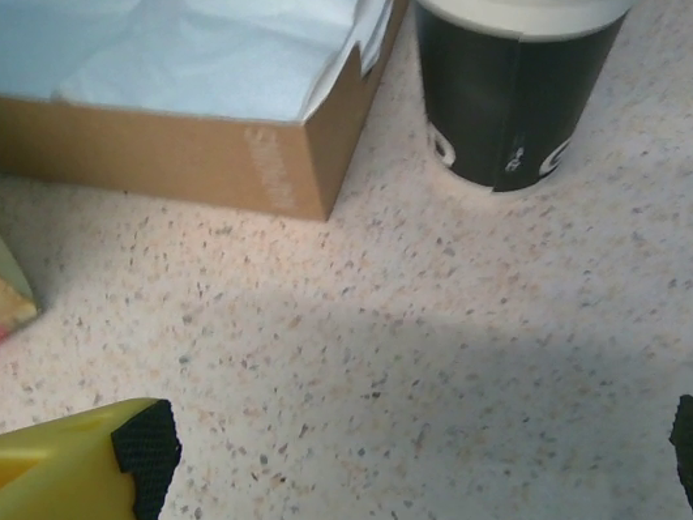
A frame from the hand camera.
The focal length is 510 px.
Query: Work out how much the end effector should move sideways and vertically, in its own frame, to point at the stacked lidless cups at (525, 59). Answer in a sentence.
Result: Aligning the claw with the stacked lidless cups at (525, 59) in gripper coordinates takes 35 millimetres to the right and 49 millimetres up.
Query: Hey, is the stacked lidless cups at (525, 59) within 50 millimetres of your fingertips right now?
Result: No.
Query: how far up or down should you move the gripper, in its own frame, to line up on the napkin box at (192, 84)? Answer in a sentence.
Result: The TCP, moving up or down in the tool frame to center on the napkin box at (192, 84), needs to go 33 millimetres up.
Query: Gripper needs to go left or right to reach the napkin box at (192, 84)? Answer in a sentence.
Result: Aligning the TCP with the napkin box at (192, 84) requires a shift to the left.
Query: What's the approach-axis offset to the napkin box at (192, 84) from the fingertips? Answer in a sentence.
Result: The forward distance from the fingertips along the gripper's pointing direction to the napkin box at (192, 84) is 156 millimetres.
